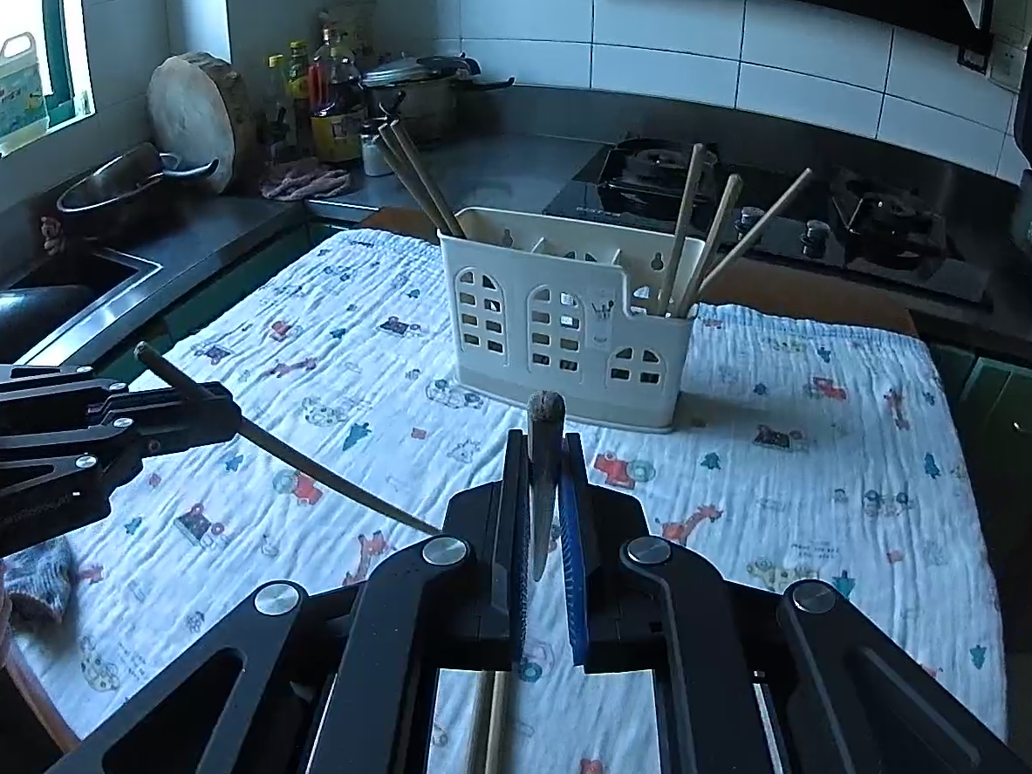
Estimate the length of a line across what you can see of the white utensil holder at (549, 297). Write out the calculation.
Actual size: about 18.4 cm
Edge pixels: (450, 302), (688, 336)
Size in the image = sqrt((688 - 450)^2 + (336 - 302)^2) = 240 px
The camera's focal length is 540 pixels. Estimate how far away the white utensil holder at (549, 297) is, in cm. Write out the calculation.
Distance from the camera = focal length * actual size / size in the image = 540 * 18.4 / 240 = 41.4 cm
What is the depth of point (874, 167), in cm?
97.2
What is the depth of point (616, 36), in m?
1.068
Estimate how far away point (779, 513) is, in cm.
34.3
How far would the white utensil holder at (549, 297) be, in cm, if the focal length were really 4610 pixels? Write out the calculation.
Distance from the camera = focal length * actual size / size in the image = 4610 * 18.4 / 240 = 353.4 cm
